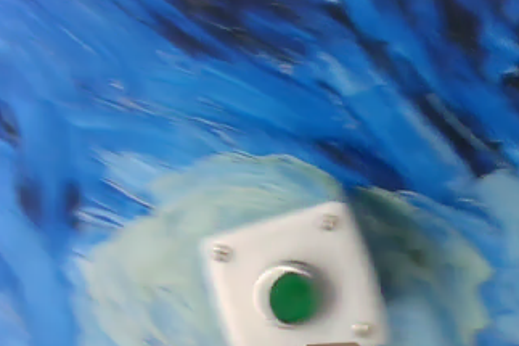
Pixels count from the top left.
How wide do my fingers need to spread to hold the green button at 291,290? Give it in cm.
2.1 cm
